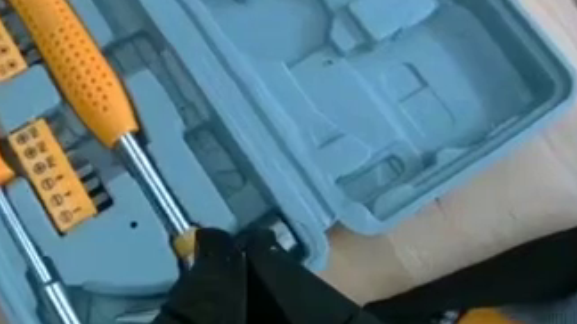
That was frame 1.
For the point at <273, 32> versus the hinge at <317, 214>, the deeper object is the point at <273, 32>.
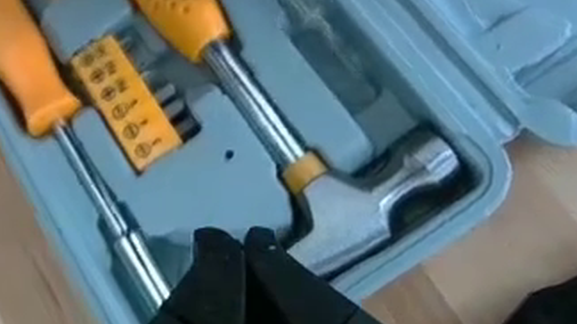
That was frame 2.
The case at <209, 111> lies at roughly 18 centimetres from the camera.
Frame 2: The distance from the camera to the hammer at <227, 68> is 18 centimetres.
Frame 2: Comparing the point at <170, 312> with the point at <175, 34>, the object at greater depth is the point at <175, 34>.
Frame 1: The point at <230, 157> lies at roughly 24 centimetres from the camera.
